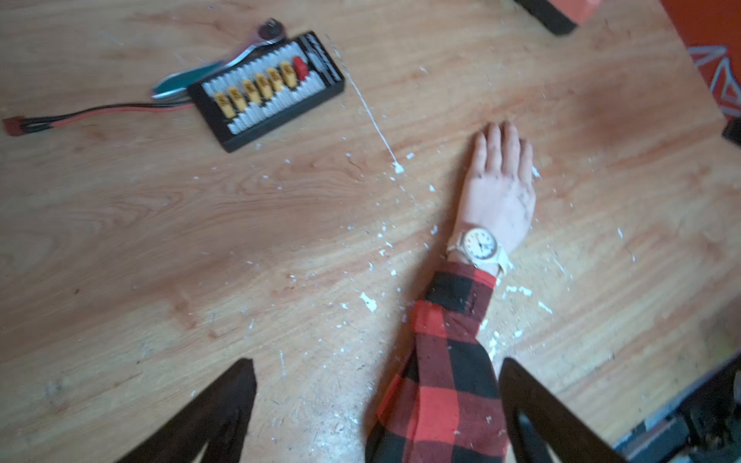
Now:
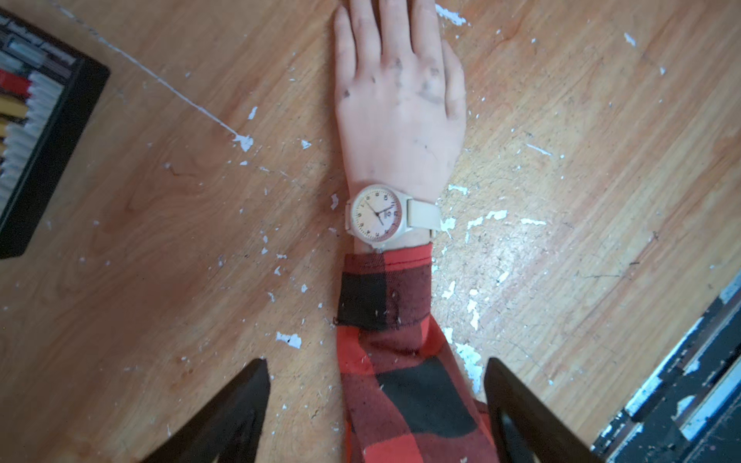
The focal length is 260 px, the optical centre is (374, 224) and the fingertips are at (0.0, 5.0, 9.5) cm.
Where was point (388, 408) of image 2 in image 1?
[446, 366]
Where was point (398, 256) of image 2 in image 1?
[482, 274]
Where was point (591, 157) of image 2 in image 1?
[586, 286]
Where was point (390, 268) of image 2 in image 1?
[476, 279]
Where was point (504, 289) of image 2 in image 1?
[516, 343]
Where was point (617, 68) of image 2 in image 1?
[611, 244]
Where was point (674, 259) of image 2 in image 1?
[621, 378]
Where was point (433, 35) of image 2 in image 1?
[529, 174]
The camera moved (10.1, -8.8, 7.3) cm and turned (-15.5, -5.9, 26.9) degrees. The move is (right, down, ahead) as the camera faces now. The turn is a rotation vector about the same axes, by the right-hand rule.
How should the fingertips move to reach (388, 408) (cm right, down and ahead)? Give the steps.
Match in image 1: (446, 366)
Lens distortion: small
Without the rotation = (446, 366) rotated by (15.5, 5.9, -26.9) degrees = (507, 241)
Shift in y = 241 - 408 = -167 px
Pixels from centre = 241 - 224 = 17 px
Depth = (focal length * move down - pixels from centre * move ahead) / shift = (260 * (-8.8) - 17 * 7.3) / (-167) = (-2288 - 124.1) / (-167) = -2412.1 / (-167) = 14.4 cm
Right of the camera: about 0.8 cm
Down from the camera: about 9.6 cm
From the fingertips = (right, down, depth) - fingertips = (0.8, 9.6, 14.4) - (0.0, 5.0, 9.5) = (0.8, 4.6, 4.9) cm
Between the fingers? no
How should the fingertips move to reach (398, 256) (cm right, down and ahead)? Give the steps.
Match in image 1: (482, 274)
Lens distortion: small
Without the rotation = (482, 274) rotated by (15.5, 5.9, -26.9) degrees = (511, 142)
Shift in y = 142 - 256 = -114 px
Pixels from centre = 142 - 224 = -82 px
Depth = (focal length * move down - pixels from centre * move ahead) / shift = (260 * (-8.8) - (-82) * 7.3) / (-114) = (-2288 - (-598.6)) / (-114) = -1689.4 / (-114) = 14.8 cm
Right of the camera = (x - centre x) * depth / focal length = (398 - 374) * 14.8 / 260 = 1.4 cm
Down from the camera = (y - centre y) * depth / focal length = (256 - 224) * 14.8 / 260 = 1.8 cm
From the fingertips = (right, down, depth) - fingertips = (1.4, 1.8, 14.8) - (0.0, 5.0, 9.5) = (1.4, -3.2, 5.3) cm
Between the fingers? no
